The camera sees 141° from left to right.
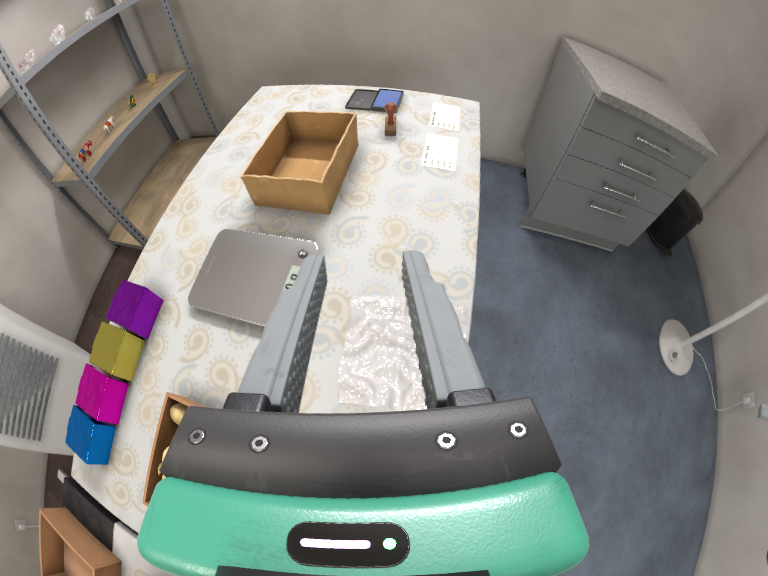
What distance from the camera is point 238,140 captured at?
2.323ft

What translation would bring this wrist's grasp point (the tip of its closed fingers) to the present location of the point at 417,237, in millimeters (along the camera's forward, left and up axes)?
(393, -72, 80)

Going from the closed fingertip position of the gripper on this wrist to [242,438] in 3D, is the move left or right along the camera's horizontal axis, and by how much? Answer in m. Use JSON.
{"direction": "left", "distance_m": 0.018}

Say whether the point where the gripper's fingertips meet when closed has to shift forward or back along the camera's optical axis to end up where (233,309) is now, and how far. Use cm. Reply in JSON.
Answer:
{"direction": "forward", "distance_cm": 31.4}

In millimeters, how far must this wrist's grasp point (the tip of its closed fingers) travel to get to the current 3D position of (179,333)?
486

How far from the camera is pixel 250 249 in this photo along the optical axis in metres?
0.532

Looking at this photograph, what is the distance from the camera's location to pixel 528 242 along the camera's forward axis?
144.3 cm

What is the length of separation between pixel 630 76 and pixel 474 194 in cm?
108.6

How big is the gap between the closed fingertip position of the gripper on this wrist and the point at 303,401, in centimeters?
34.2

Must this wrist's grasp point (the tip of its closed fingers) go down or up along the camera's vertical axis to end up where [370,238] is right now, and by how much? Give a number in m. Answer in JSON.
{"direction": "up", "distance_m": 0.078}

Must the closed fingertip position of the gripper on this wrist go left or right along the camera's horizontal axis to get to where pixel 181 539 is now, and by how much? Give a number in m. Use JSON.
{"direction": "left", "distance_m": 0.023}

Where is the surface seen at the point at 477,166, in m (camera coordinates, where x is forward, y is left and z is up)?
(0.648, -0.211, 0.274)

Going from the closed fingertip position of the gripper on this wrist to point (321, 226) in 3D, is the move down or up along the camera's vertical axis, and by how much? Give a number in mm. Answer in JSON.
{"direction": "up", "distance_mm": 104}

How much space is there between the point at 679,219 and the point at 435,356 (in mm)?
2092

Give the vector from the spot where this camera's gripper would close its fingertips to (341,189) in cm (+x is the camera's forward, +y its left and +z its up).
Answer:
(44.7, 7.6, 19.0)

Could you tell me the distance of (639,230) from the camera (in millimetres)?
1145

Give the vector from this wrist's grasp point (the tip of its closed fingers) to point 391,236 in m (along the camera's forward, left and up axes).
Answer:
(0.394, -0.024, 0.082)

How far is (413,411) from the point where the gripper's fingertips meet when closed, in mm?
114

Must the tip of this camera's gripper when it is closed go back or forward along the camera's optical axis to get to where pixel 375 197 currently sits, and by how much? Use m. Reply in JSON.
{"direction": "forward", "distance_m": 0.436}

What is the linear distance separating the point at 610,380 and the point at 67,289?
2.869m
